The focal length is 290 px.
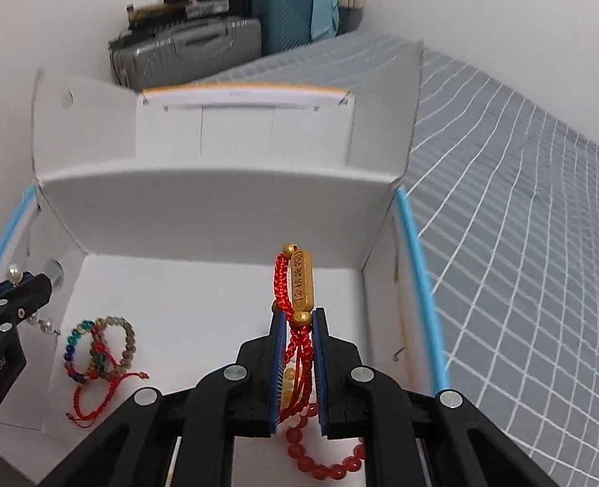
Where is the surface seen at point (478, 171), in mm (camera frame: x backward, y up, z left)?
(-460, 138, -339)

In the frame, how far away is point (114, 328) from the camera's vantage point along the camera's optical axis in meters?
0.233

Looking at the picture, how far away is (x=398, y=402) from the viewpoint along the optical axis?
0.060 meters

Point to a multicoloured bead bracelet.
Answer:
[100,347]

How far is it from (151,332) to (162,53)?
2.265 ft

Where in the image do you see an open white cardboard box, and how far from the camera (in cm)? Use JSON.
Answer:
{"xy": [219, 196], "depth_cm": 21.6}

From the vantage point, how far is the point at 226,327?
0.811ft

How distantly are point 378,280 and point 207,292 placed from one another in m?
0.160

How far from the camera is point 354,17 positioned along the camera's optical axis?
954 millimetres

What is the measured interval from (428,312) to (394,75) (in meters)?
0.211

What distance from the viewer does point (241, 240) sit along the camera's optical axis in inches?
10.15

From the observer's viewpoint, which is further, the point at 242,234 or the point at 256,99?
the point at 256,99

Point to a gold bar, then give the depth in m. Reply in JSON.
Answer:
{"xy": [302, 284], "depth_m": 0.125}

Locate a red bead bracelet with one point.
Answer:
(327, 457)

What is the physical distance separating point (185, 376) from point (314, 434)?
119 millimetres

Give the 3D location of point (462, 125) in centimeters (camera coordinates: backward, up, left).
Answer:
(-58.2, 29.1, -39.9)

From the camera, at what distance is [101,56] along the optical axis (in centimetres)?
59.2

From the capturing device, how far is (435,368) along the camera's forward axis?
0.411 feet

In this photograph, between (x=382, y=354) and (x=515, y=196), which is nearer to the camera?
(x=382, y=354)

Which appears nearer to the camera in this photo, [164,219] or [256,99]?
[164,219]

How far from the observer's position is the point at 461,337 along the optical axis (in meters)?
0.249
